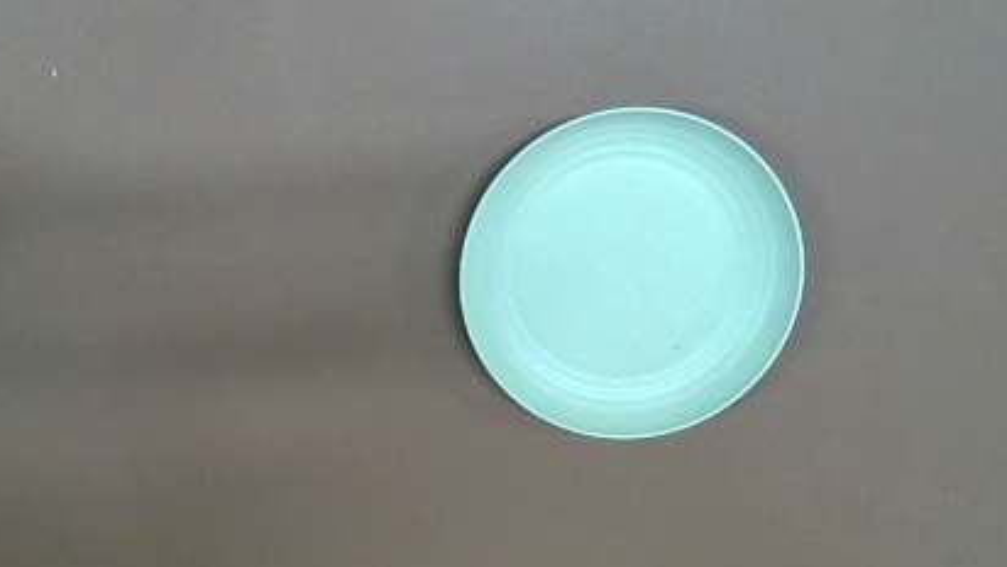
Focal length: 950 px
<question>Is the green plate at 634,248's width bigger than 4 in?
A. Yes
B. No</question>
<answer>A.</answer>
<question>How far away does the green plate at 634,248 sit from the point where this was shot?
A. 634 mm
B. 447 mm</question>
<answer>A.</answer>
